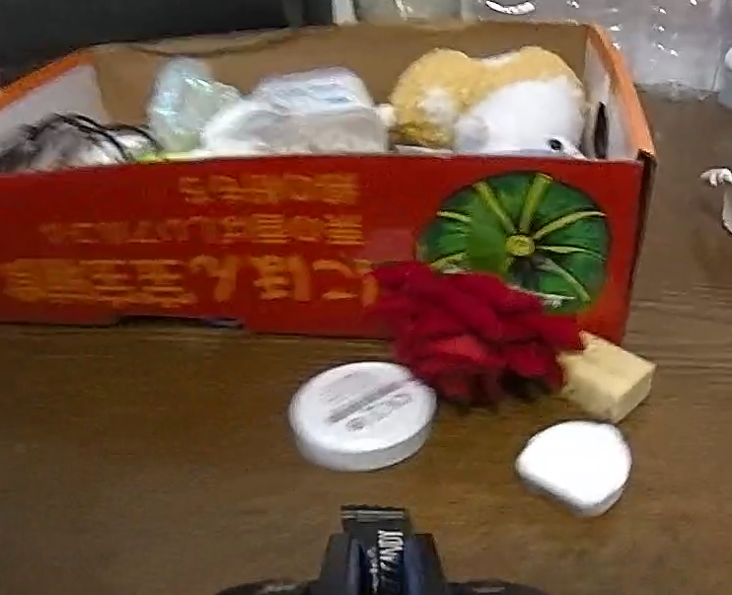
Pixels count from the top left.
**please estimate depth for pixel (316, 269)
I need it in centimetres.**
24.3cm

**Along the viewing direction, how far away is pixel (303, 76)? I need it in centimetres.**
40.5cm

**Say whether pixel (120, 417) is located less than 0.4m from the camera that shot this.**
yes

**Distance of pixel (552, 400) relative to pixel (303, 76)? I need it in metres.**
0.260m

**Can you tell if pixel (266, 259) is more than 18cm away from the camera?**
yes

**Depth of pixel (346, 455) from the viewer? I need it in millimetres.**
198mm

